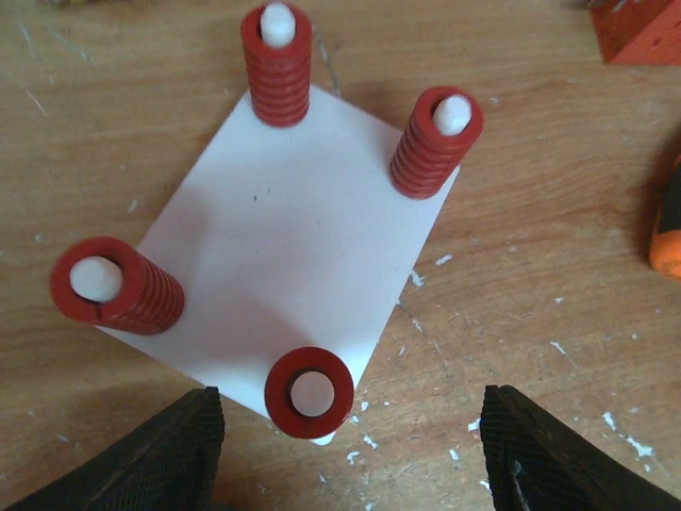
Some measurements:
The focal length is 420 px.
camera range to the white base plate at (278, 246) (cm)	20.1
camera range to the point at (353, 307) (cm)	19.8
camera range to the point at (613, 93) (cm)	27.0
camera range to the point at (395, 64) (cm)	25.4
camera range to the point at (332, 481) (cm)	19.1
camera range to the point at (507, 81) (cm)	26.2
